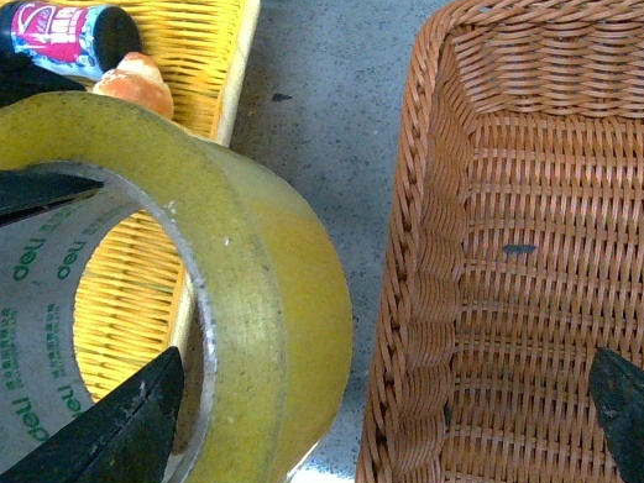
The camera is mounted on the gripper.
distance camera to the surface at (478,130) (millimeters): 275
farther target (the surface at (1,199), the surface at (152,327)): surface at (152,327)
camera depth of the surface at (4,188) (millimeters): 102
